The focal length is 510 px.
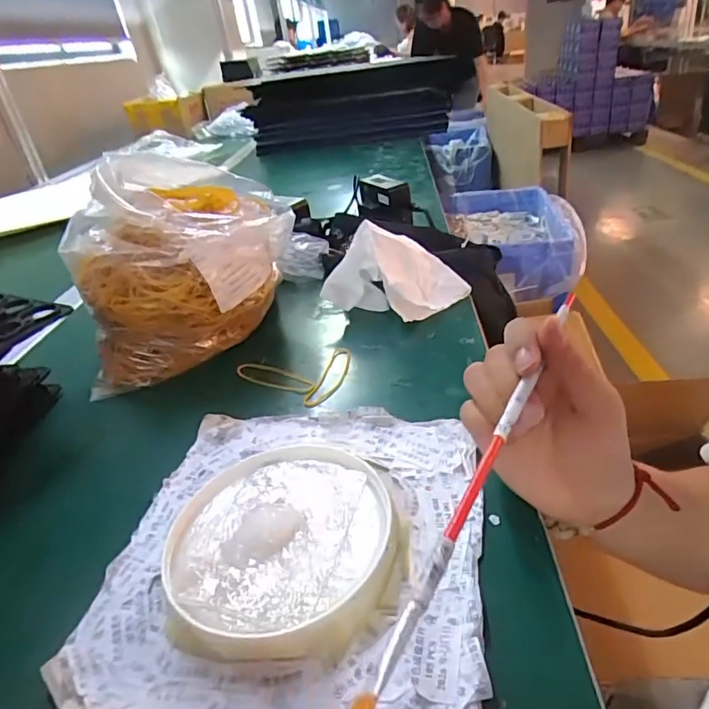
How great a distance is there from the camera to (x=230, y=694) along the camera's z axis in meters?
0.232

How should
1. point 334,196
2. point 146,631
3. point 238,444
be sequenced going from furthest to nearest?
point 334,196 → point 238,444 → point 146,631

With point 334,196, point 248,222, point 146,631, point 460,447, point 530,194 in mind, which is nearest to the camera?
point 146,631

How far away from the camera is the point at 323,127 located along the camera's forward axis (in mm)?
1246

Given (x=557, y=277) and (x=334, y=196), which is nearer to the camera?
(x=334, y=196)

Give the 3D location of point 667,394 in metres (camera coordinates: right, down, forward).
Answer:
(0.485, 0.061, 0.767)

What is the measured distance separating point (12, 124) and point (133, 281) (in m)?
1.142

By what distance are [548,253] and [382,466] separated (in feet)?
3.752

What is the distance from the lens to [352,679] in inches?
8.95

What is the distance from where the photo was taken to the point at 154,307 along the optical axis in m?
0.420

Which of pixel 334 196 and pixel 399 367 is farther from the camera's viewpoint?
pixel 334 196

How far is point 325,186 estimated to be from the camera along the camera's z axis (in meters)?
0.926

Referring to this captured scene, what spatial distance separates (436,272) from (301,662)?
360 millimetres

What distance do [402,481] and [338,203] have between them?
71.0 centimetres

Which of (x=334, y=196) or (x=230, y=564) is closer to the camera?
(x=230, y=564)

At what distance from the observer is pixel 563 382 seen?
0.254 metres

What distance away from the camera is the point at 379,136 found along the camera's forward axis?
1.220 m

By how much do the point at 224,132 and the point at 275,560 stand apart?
5.249 feet

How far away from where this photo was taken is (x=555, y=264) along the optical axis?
1.329m

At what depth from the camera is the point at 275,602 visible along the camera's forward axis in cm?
25.1

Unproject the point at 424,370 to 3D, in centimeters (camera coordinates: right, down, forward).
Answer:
(5.8, 1.2, 41.9)

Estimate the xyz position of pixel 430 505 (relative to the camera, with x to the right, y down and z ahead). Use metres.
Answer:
(0.045, 0.086, 0.299)

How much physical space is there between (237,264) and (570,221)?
122.4cm
